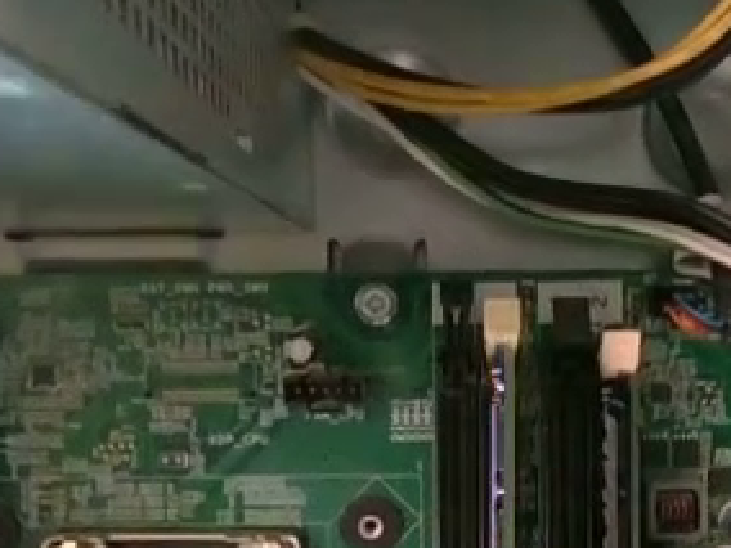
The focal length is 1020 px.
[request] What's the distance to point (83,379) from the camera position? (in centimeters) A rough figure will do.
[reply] around 20 cm
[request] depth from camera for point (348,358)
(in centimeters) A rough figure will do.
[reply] around 20 cm
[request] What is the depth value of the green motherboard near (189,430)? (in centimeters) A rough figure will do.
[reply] around 20 cm
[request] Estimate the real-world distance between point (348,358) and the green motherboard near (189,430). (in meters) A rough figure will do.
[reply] around 0.03 m
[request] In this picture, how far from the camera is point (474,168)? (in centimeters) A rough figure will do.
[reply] around 19 cm
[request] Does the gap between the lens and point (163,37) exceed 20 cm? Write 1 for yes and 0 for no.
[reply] 0
